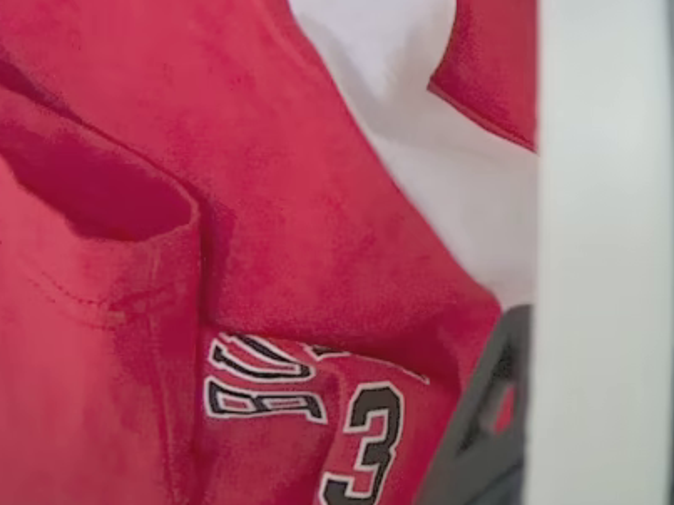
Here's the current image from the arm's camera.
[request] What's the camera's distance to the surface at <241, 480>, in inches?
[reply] Maybe 7.0 in.
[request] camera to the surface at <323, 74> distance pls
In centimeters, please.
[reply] The depth is 15.8 cm.
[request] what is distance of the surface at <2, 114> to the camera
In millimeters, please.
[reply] Roughly 181 mm from the viewpoint.
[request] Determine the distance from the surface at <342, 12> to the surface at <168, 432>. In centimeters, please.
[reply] Close to 8.7 cm.
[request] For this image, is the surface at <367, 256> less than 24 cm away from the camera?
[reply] Yes.
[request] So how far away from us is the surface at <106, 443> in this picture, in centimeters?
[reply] 17.4 cm, roughly.
